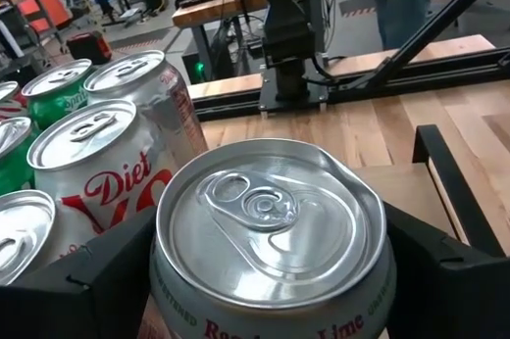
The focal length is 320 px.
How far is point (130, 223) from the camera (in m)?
0.088
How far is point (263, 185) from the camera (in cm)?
8.9
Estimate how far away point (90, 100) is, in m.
0.190
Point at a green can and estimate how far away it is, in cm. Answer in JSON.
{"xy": [54, 92], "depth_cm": 21.2}
